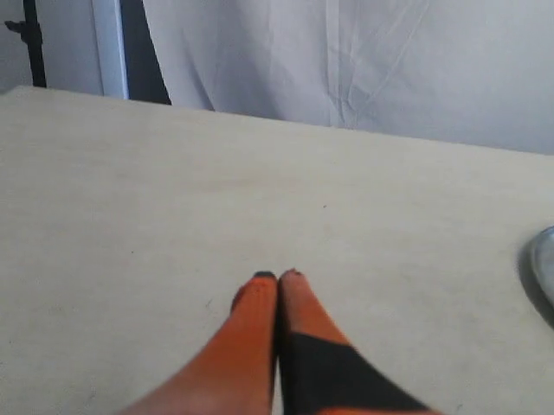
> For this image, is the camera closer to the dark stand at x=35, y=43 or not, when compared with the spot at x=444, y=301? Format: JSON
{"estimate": false}
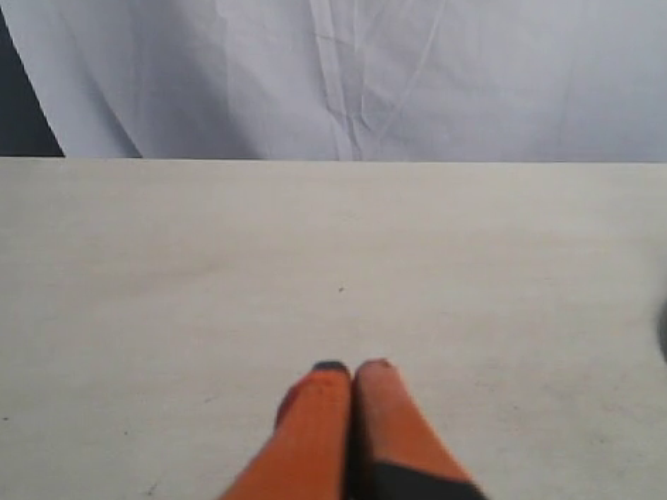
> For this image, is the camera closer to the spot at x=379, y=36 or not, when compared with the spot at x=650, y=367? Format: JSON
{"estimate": false}
